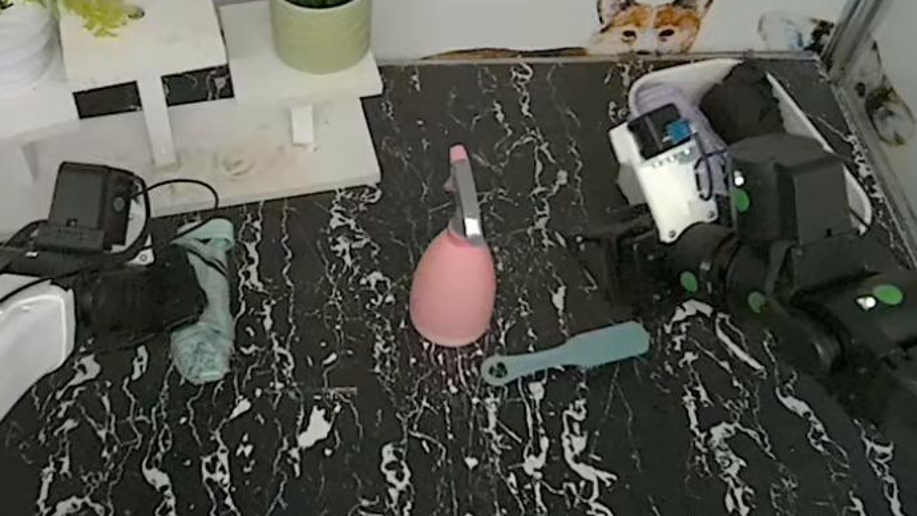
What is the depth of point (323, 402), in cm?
95.5
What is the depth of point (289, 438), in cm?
93.3
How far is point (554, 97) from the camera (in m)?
1.220
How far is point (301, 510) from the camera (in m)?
0.890
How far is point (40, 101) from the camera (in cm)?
100.4
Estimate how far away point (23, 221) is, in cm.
108.8
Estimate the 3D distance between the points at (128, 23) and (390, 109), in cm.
37.5
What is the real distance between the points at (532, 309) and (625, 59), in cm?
40.3
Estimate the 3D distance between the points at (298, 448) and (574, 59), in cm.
63.5
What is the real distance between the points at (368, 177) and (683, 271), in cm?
47.7
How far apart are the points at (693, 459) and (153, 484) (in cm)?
49.7
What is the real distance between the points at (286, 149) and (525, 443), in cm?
42.1
